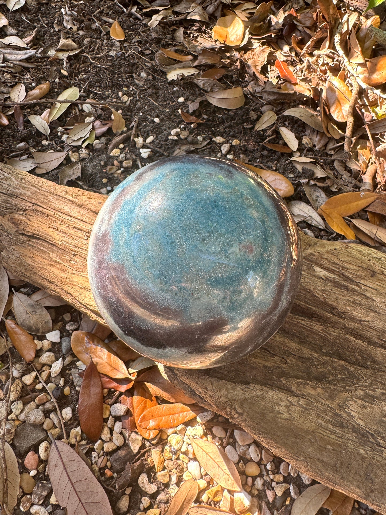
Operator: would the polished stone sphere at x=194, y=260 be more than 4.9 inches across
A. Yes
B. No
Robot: A. Yes
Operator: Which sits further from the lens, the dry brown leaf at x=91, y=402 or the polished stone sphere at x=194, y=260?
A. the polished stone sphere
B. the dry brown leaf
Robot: B. the dry brown leaf
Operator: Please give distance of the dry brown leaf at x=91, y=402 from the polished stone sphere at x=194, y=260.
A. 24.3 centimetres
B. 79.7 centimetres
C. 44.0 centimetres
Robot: A. 24.3 centimetres
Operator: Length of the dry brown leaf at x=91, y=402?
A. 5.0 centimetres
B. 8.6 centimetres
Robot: B. 8.6 centimetres
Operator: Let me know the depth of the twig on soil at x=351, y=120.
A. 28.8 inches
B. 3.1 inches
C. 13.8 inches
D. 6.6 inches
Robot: A. 28.8 inches
